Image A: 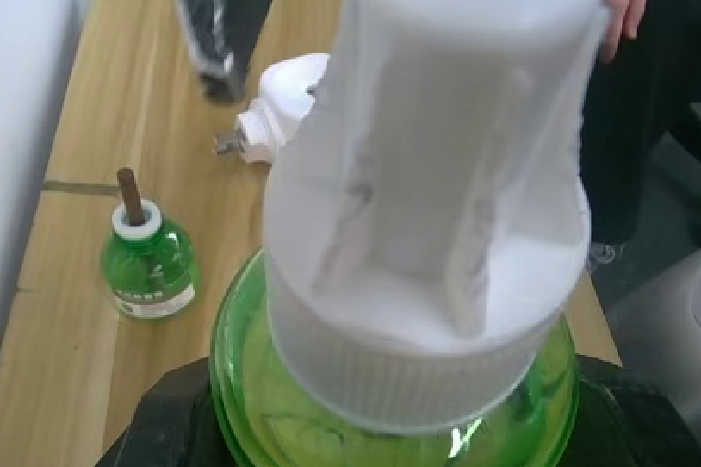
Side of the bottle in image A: left.
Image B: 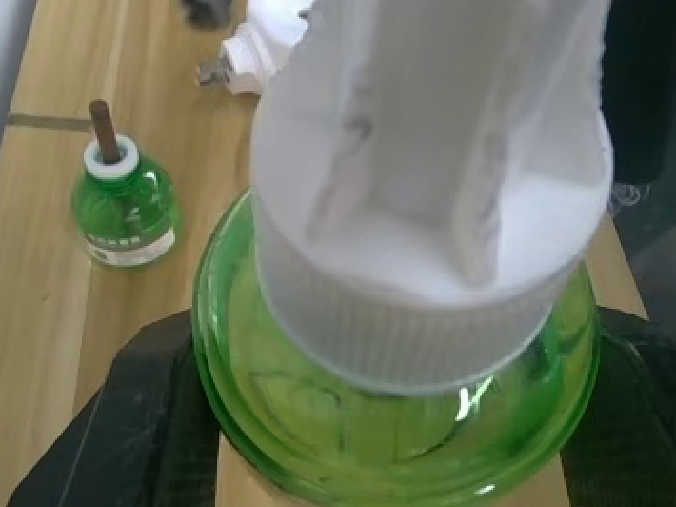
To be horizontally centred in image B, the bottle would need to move right.
